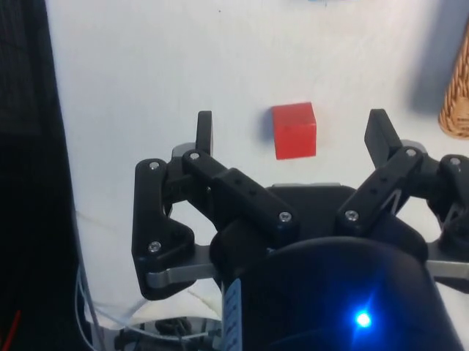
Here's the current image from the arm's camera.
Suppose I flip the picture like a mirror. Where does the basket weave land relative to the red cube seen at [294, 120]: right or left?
Left
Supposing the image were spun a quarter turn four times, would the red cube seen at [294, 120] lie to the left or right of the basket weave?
Left
